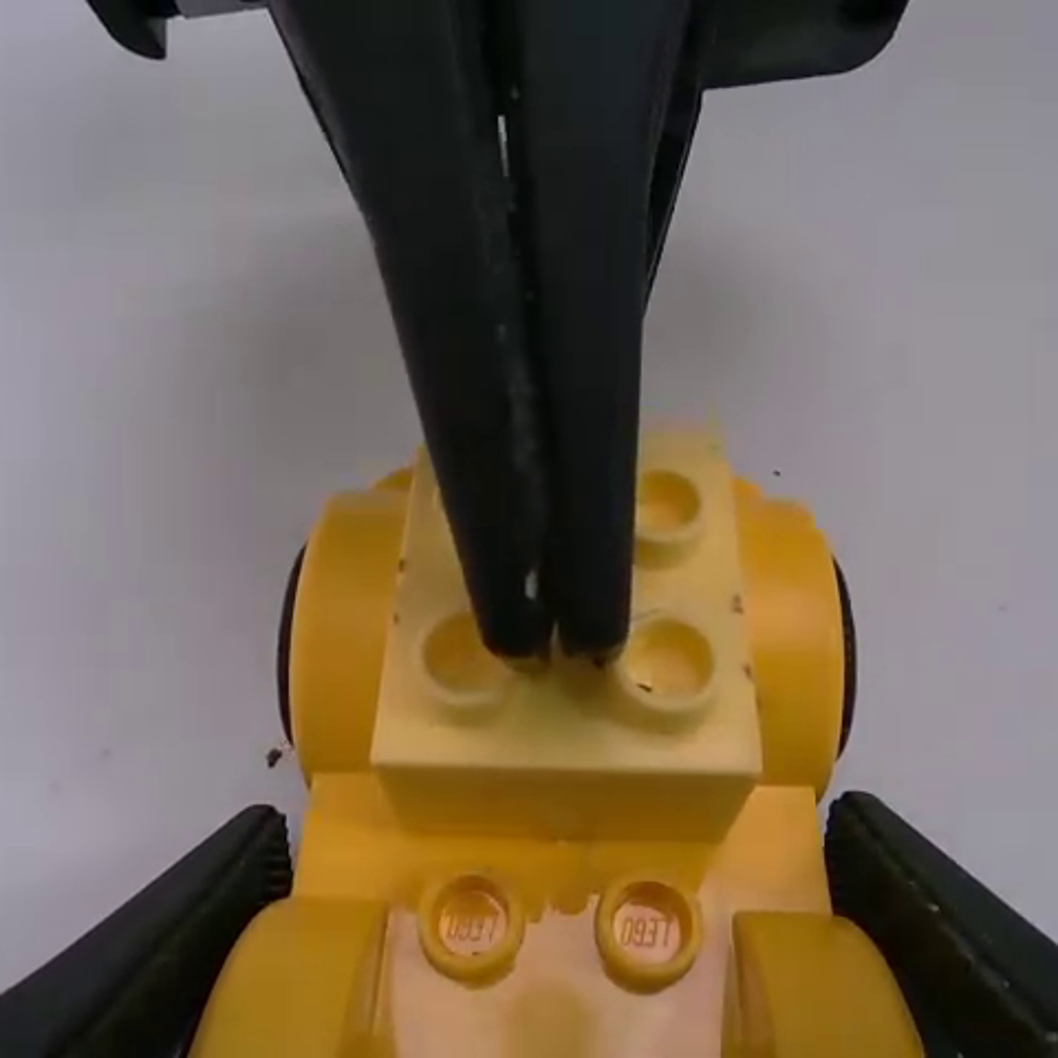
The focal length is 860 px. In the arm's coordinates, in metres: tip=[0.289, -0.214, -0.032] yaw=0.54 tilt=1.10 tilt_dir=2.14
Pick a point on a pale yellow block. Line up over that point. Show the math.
Pale yellow block: pixel (569, 743)
Going straight down, the gripper lands at: (556, 849)
Offset right in the picture ≈ 0.003 m
Offset up in the picture ≈ -0.001 m
Picture right, in the arm's axes = (cos(yaw), sin(yaw)) = (cos(0.54), sin(0.54)) = (0.858, 0.514)
Picture up, in the arm's axes = (-sin(yaw), cos(yaw)) = (-0.514, 0.858)
Move = offset right × picture right + offset up × picture up = 0.003 × (0.858, 0.514) + (-0.001) × (-0.514, 0.858) = (0.003, 0.001) m
New position = tip + move = (0.289, -0.214) + (0.003, 0.001) = (0.292, -0.213) m
Distance to move = √(0.003² + 0.001²) = 0.003 m
Lined up already (within 0.02 m)? 0.003 < 0.02, so yes
